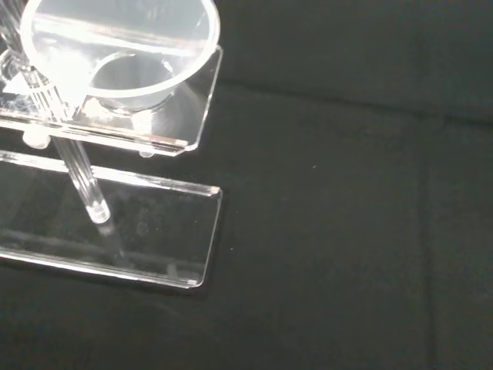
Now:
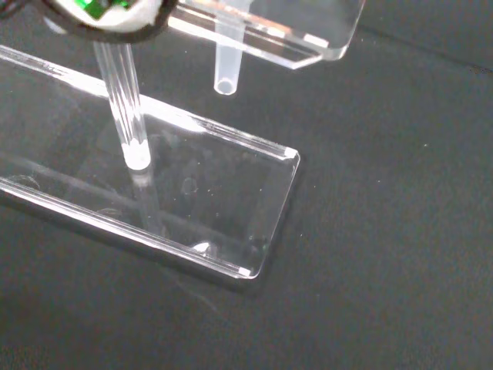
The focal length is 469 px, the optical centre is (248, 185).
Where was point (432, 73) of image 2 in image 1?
[312, 111]
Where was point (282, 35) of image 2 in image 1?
[163, 142]
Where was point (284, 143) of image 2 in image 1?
[209, 183]
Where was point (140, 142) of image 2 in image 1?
[100, 203]
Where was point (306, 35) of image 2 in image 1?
[176, 140]
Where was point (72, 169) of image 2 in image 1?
[52, 231]
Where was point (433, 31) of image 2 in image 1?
[310, 78]
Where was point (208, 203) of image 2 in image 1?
[158, 238]
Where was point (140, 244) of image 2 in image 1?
[112, 277]
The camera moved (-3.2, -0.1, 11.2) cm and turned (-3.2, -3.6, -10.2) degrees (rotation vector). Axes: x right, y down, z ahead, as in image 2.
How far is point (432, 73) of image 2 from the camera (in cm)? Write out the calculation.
In image 1: (312, 111)
Lens distortion: small
Without the rotation = (312, 111) rotated by (3.2, 3.6, 10.2) degrees = (358, 98)
Shift in x = 358 − 432 = -74 px
Pixels from centre = 358 − 248 = 110 px
Depth = (focal length × move right − pixels from centre × move ahead) ÷ shift = (469 × (-3.2) − 110 × 11.2) ÷ (-74) = (-1500.8 − 1232) ÷ (-74) = -2732.8 ÷ (-74) = 36.9 cm
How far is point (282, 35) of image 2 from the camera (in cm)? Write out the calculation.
In image 1: (163, 142)
Lens distortion: small
Without the rotation = (163, 142) rotated by (3.2, 3.6, 10.2) degrees = (204, 104)
Shift in x = 204 − 282 = -78 px
Pixels from centre = 204 − 248 = -44 px
Depth = (focal length × move right − pixels from centre × move ahead) ÷ shift = (469 × (-3.2) − (-44) × 11.2) ÷ (-78) = (-1500.8 − (-492.8)) ÷ (-78) = -1008 ÷ (-78) = 12.9 cm
